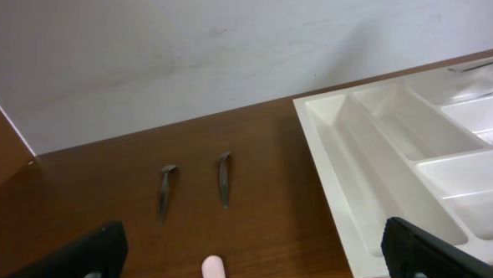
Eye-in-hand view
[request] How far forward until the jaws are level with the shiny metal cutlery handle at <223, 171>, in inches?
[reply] 11.4 in from the fingertips.
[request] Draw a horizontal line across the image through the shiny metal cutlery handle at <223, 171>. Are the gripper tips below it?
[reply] Yes.
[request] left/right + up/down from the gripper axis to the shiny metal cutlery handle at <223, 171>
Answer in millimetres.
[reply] To center the shiny metal cutlery handle at <223, 171> on the tool axis, the gripper moves 52 mm to the left and 163 mm down.
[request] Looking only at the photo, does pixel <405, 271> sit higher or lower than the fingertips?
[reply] Pixel <405, 271> is lower in the photo.
